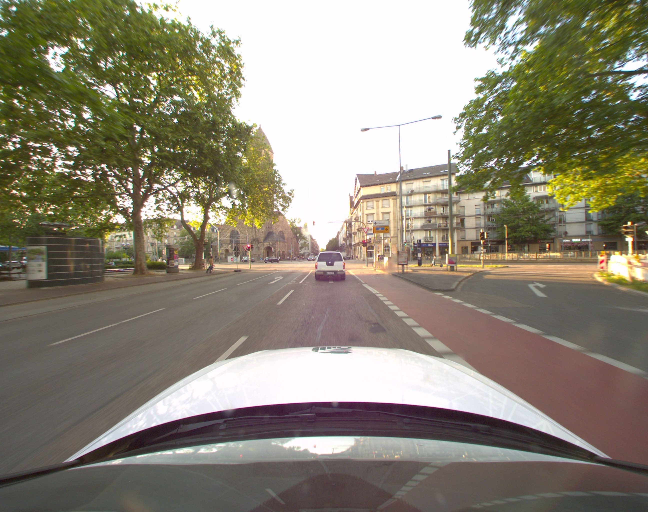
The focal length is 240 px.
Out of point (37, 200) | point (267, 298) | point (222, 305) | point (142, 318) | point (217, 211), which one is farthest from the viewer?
point (217, 211)

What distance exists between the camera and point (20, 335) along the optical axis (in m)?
5.31

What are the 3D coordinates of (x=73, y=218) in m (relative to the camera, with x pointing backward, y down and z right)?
(-22.33, -3.27, -23.49)

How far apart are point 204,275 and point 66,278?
9358 mm

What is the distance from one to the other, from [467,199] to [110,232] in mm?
62746

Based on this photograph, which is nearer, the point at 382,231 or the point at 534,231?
the point at 382,231

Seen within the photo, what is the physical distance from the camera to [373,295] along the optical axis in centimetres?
900

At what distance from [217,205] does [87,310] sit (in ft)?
87.5

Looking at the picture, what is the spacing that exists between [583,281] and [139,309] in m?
19.4

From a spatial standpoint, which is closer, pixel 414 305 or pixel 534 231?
pixel 414 305

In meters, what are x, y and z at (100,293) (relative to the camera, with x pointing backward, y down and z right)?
(-12.62, 1.98, -11.86)

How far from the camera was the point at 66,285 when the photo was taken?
13.2 metres

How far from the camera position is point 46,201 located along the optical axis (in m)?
18.0

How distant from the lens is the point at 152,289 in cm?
1343

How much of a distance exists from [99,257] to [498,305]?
20.6 meters

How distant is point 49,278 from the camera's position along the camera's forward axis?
12.6 m

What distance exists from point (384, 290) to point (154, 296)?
33.2ft

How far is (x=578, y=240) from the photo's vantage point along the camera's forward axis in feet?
155

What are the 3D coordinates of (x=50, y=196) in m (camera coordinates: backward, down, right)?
(-21.23, -5.06, -24.32)

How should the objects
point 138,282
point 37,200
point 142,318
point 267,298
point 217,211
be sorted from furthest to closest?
point 217,211
point 37,200
point 138,282
point 267,298
point 142,318

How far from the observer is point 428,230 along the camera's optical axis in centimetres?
5481

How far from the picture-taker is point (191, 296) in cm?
1014

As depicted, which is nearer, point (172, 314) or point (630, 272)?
point (172, 314)
